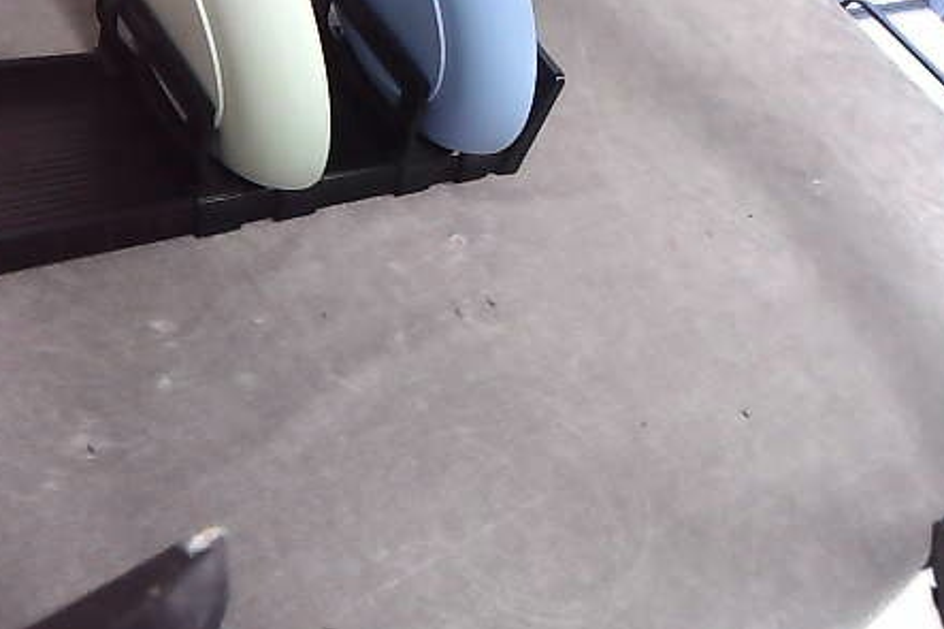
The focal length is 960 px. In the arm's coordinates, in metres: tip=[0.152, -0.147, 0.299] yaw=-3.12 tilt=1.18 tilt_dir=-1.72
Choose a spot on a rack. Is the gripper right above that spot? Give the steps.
Rack: pixel (33, 169)
Where the gripper would land: below the image
Error right in the image ~ -0.174 m
Error up in the image ~ 0.307 m
Image right, in the arm's axes = (cos(yaw), sin(yaw)) = (cos(-3.12), sin(-3.12)) = (-1.000, -0.022)
Image up, in the arm's axes = (-sin(yaw), cos(yaw)) = (0.022, -1.000)
Move = error right * image right + error up * image up = -0.174 * (-1.000, -0.022) + 0.307 * (0.022, -1.000) = (0.181, -0.303) m
Target = tip + move = (0.152, -0.147) + (0.181, -0.303) = (0.333, -0.450) m
Length of the move = sqrt(0.181**2 + (-0.303)**2) = 0.353 m
Lined up (within 0.02 m)? 0.353 >= 0.02, so no
